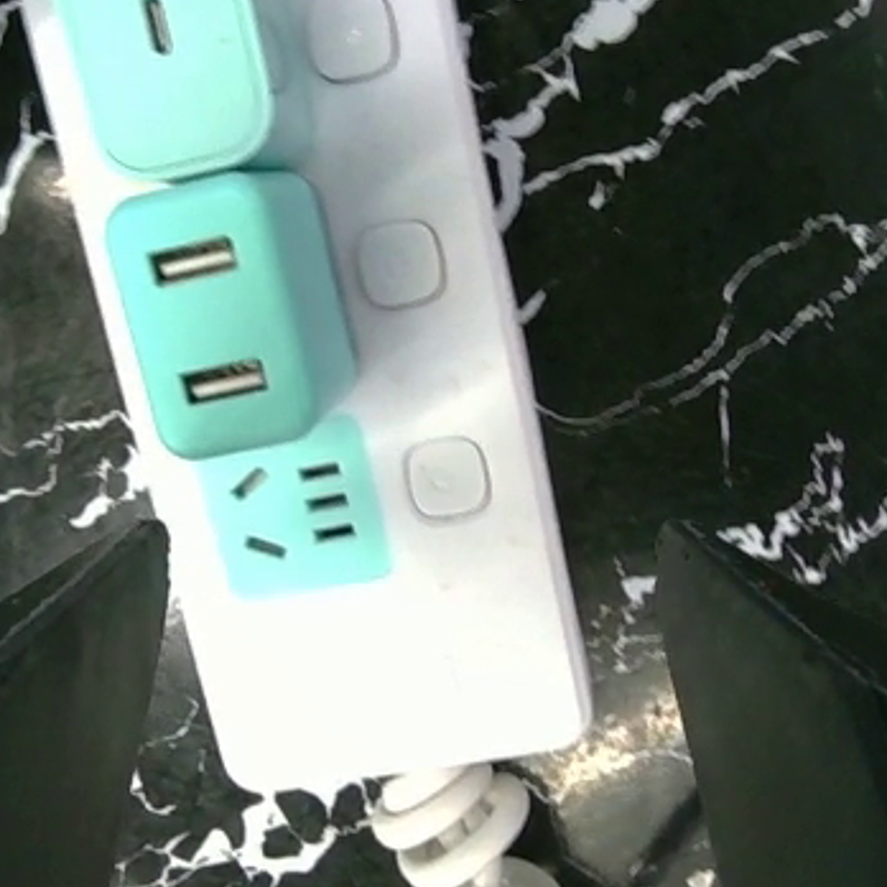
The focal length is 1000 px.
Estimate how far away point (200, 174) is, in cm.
14.4
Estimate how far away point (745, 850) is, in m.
0.108
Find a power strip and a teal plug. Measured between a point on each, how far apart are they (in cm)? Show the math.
Power strip: pixel (472, 324), depth ≈ 18.6 cm
Teal plug: pixel (228, 314), depth ≈ 14.4 cm
Difference across the image ≈ 3.7 cm
Depth difference = 18.6 - 14.4 = 4.2 cm
Total distance = √(difference across the image² + depth difference²) = √(3.7² + 4.2²) = 5.6 cm
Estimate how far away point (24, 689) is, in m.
0.095
